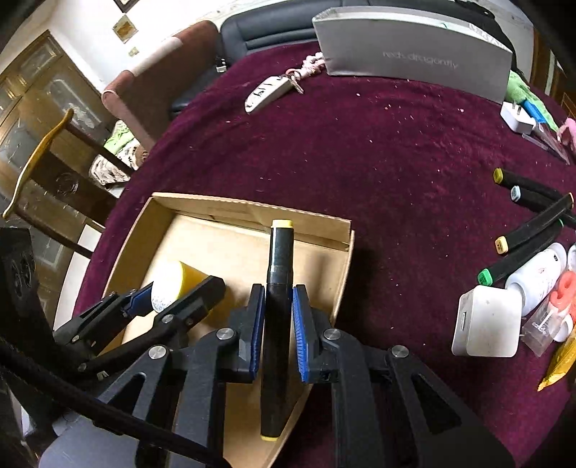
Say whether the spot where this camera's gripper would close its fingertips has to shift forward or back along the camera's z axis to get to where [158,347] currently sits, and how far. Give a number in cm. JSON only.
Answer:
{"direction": "back", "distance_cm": 6.3}

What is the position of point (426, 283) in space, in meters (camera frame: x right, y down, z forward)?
(0.101, 0.031, 0.123)

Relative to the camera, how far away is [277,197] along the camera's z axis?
7.62 inches

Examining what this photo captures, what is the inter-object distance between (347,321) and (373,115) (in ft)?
0.684

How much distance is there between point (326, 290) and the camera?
0.143 meters

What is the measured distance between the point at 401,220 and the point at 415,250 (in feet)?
0.081

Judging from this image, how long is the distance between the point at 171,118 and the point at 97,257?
114.9cm

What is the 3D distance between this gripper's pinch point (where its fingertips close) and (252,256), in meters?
0.054

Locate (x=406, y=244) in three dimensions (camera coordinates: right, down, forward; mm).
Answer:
(92, 5, 138)

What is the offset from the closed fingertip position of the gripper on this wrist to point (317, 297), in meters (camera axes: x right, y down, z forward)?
(0.026, 0.004, 0.014)

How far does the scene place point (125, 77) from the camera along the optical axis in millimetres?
701

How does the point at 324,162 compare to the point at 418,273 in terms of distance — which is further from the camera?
the point at 324,162

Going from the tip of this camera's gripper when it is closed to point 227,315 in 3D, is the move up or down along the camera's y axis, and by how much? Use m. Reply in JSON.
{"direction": "down", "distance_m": 0.023}

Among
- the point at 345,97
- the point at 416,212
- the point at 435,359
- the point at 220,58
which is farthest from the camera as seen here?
the point at 220,58

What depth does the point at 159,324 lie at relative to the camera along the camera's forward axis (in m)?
0.098

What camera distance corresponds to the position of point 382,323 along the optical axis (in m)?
0.123

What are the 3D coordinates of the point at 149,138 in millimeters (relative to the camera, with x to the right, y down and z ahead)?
(-719, -557, 1015)

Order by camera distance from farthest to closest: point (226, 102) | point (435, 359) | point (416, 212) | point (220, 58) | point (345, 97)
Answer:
point (220, 58)
point (226, 102)
point (345, 97)
point (416, 212)
point (435, 359)

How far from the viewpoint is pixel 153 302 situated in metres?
0.131

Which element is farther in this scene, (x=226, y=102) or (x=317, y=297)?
(x=226, y=102)

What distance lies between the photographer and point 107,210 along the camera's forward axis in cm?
64.4

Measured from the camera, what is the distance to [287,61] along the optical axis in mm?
322

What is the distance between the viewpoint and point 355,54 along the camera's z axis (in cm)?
20.7

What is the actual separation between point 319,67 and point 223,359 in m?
0.373

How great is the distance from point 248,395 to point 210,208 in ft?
0.482

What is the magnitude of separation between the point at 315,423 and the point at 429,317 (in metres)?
0.102

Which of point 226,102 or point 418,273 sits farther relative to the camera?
point 226,102
